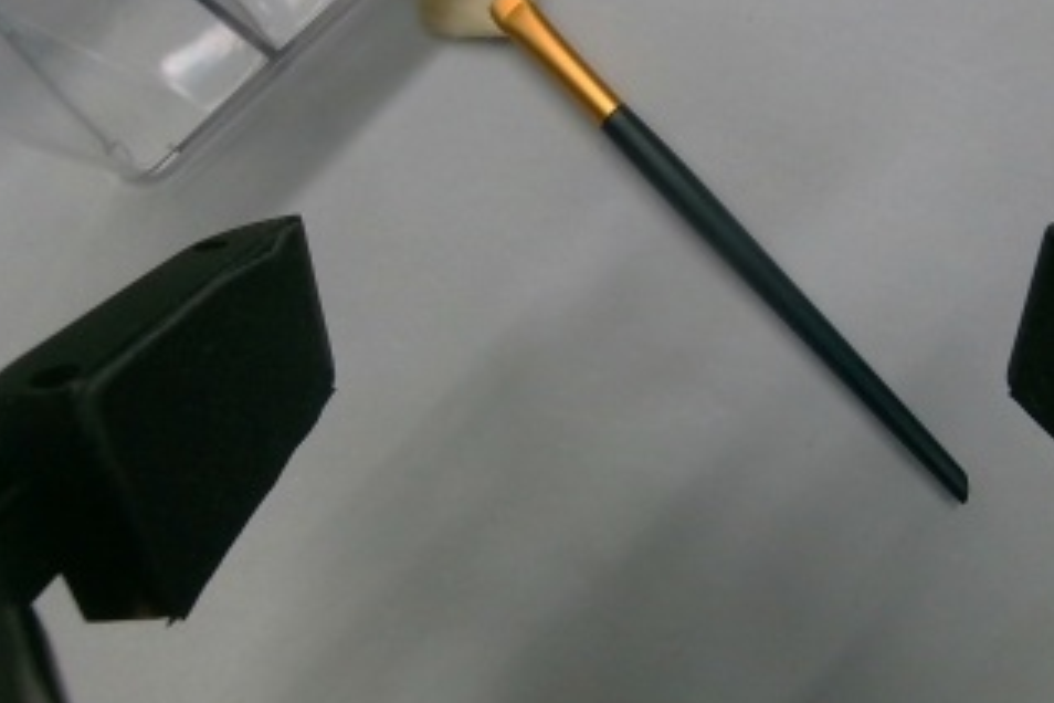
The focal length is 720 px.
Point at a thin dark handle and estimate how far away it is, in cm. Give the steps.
Pixel: (647, 150)
Endpoints: (613, 117), (967, 484)
Apparent size = √((967 − 613)² + (484 − 117)²) = 510 px
Real size ≈ 10.8 cm
Depth = focal length × real size ÷ apparent size = 720 × 10.8 ÷ 510 = 15.2 cm
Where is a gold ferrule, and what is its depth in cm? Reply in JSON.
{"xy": [518, 18], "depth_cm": 15.4}
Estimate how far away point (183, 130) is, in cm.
15.9
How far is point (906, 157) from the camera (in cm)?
15.6
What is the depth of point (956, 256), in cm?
15.5
